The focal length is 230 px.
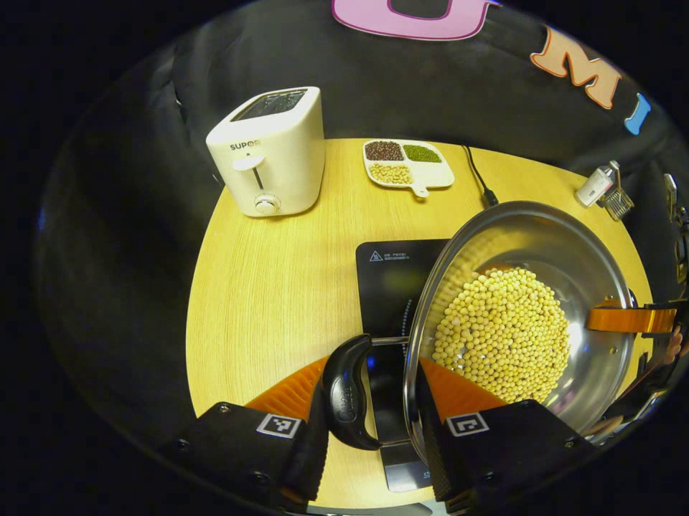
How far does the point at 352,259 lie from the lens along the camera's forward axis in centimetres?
27.8

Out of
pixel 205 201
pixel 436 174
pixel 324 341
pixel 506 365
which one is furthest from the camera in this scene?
pixel 205 201

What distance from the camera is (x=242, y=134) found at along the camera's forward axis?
18.3cm

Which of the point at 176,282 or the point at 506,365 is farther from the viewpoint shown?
the point at 176,282

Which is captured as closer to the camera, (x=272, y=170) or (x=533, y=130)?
(x=272, y=170)

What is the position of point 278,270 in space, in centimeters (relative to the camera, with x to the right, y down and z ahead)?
(-8.3, 1.7, 27.6)

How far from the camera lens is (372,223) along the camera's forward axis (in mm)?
305

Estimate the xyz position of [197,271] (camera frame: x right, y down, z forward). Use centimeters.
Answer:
(-21.2, 2.1, 28.1)

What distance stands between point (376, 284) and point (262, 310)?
0.447 ft

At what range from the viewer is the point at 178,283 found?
405 mm

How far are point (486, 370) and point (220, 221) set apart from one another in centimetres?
40.7

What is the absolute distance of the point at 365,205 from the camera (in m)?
0.323

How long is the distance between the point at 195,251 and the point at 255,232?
0.283m

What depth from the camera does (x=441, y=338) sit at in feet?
0.551

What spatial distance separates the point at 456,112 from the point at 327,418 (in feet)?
1.990

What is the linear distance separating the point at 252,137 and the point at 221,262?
0.188 meters

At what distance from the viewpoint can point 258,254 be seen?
28.8 centimetres

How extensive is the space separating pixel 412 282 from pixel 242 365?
0.726 ft

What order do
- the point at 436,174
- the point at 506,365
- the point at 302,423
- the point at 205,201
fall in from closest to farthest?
the point at 302,423
the point at 506,365
the point at 436,174
the point at 205,201

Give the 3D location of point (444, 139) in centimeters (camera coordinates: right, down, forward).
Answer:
(23.2, -33.2, 44.9)

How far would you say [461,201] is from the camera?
1.066ft

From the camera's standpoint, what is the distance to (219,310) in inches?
9.86

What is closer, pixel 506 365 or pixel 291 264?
pixel 506 365
